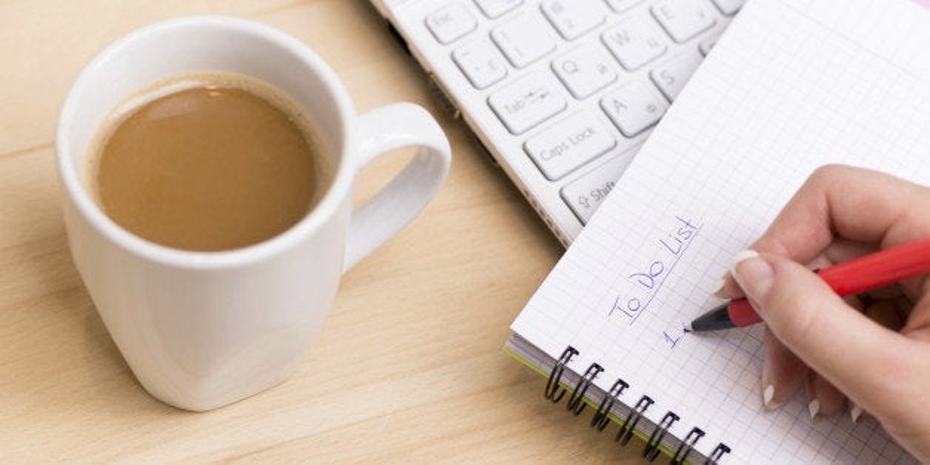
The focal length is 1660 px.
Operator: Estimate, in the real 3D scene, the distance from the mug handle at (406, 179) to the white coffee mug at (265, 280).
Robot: About 7.2 cm, straight-line.
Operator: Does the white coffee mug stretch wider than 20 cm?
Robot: nope
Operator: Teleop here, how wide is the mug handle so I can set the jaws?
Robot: Maybe 2.5 cm.
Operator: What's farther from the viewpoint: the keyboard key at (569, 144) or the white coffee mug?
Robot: The keyboard key, I'd say.
